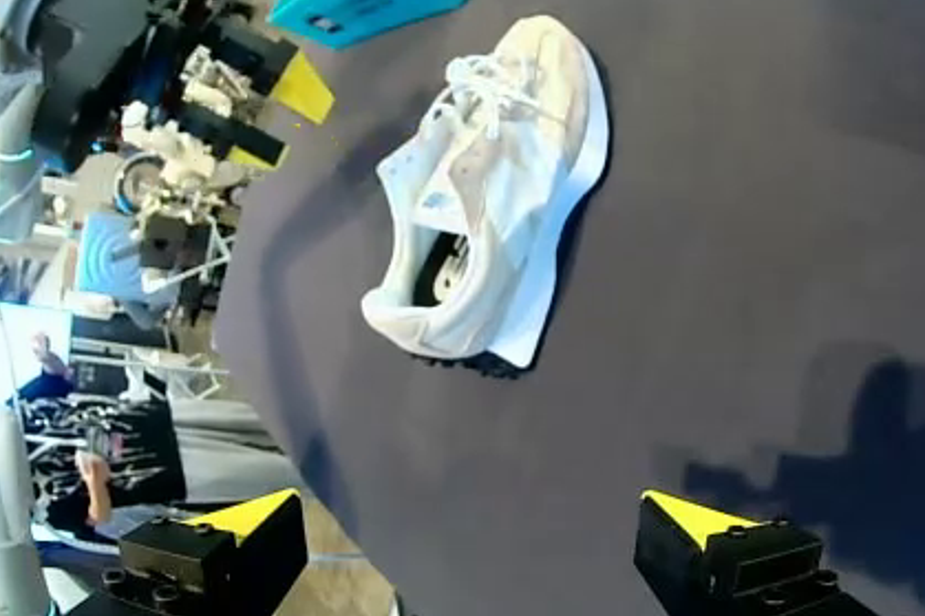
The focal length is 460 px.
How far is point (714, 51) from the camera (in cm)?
26.0
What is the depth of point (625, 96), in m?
0.310
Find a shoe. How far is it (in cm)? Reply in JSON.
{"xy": [502, 157], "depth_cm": 27.3}
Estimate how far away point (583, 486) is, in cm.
30.6
